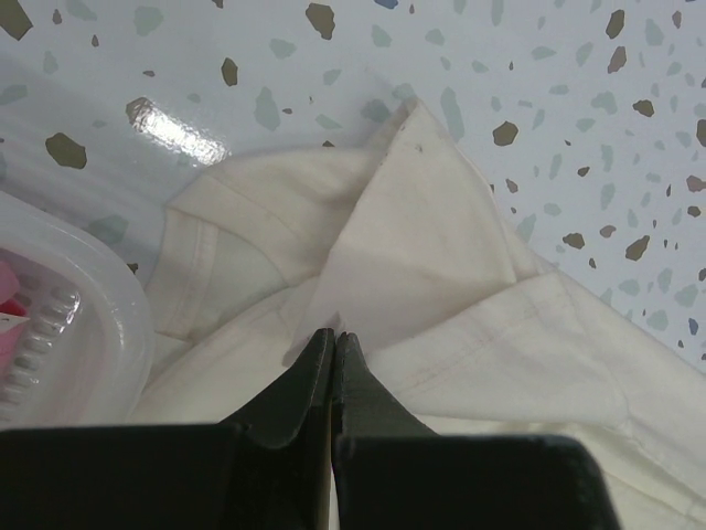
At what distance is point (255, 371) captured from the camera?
240 millimetres

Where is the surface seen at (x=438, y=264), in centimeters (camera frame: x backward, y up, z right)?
(-25.3, 0.2, 4.6)

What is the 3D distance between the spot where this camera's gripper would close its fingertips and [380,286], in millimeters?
94

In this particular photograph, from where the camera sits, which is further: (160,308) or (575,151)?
(575,151)

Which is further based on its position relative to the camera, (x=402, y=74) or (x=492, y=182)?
(x=492, y=182)

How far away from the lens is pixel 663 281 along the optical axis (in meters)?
0.327

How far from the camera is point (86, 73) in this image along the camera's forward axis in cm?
20.6

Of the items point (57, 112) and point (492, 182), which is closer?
point (57, 112)

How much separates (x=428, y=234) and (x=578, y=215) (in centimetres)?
12.4

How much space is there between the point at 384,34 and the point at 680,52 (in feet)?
0.735

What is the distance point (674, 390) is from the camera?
0.318 m

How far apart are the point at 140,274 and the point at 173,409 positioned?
0.074m

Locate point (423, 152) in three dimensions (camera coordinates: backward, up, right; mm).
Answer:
(-241, 65, 35)

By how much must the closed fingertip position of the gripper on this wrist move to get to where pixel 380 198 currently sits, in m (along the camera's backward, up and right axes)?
(-0.085, 0.062, 0.019)

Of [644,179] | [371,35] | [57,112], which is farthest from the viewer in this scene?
[644,179]

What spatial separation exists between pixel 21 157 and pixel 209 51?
0.104 m

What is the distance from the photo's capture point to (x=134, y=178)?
0.713 ft

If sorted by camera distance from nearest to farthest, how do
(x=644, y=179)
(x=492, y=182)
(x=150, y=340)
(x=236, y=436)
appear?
(x=236, y=436)
(x=150, y=340)
(x=492, y=182)
(x=644, y=179)

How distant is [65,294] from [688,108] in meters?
0.423

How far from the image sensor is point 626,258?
314mm

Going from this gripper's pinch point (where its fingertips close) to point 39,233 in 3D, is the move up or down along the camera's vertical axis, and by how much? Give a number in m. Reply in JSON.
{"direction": "up", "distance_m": 0.034}

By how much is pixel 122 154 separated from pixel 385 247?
0.143 metres

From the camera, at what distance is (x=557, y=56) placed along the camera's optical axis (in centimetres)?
27.7

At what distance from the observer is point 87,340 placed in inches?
8.60

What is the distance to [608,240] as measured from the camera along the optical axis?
12.09 inches

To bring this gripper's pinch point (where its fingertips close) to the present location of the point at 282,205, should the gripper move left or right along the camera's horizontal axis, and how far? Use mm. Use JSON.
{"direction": "left", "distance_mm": 34}

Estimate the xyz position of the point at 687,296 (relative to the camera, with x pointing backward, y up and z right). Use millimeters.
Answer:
(-336, -22, 259)
